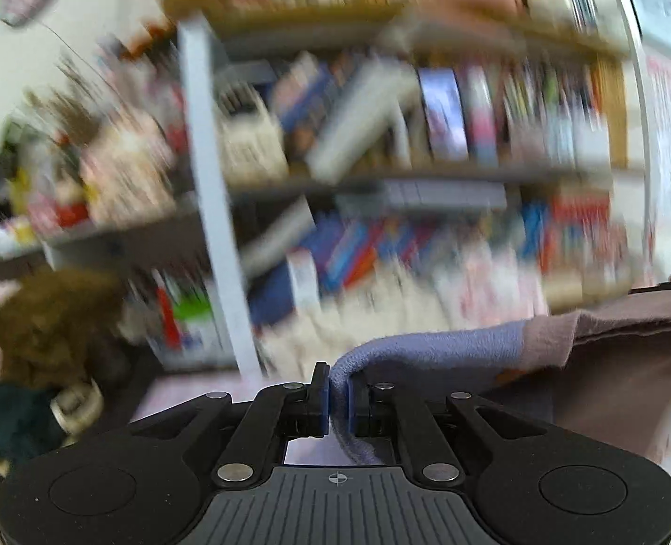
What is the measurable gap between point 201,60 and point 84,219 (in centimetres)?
36.8

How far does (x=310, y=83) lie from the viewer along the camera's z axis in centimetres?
53.9

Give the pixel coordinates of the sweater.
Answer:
[456,351]

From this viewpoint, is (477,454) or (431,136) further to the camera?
(431,136)

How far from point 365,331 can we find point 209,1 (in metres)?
0.593

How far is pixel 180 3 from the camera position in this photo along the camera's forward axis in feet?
1.239

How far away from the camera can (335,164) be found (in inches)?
21.15

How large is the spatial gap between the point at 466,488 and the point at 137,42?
0.816 meters

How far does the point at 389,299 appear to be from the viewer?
60.5cm

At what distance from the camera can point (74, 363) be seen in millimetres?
411

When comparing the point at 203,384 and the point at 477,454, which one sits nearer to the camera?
the point at 477,454

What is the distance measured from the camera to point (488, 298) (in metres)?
0.528

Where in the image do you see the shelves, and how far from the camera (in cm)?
(386, 182), 55.2 cm

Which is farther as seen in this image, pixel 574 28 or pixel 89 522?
pixel 574 28

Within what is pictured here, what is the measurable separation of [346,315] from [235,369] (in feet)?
0.748

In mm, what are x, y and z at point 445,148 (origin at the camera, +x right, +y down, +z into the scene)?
(195, -222, 577)

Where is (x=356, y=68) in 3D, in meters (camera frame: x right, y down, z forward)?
(0.036, -0.359, 0.543)

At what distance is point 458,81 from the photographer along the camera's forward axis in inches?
21.94

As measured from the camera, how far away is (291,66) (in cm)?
54.4
